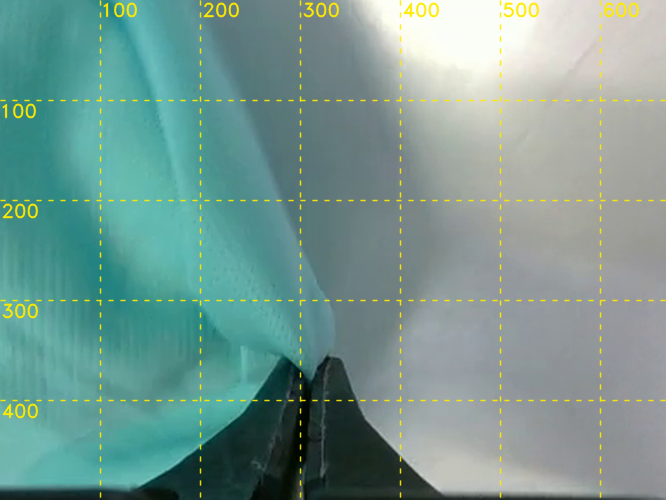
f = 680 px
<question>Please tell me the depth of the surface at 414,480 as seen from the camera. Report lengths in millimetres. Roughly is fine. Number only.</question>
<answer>79</answer>
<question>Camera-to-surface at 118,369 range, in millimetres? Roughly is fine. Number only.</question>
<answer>174</answer>
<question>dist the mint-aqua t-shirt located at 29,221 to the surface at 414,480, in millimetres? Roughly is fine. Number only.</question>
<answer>125</answer>
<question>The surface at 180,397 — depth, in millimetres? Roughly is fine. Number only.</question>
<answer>178</answer>
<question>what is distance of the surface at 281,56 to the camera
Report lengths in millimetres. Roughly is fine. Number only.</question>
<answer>183</answer>
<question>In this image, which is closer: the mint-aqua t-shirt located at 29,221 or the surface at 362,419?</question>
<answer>surface at 362,419</answer>
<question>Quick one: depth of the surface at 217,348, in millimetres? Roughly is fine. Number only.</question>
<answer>173</answer>
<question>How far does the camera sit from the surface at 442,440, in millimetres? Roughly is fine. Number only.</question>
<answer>203</answer>
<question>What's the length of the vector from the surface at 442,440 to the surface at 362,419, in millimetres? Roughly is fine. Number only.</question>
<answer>109</answer>
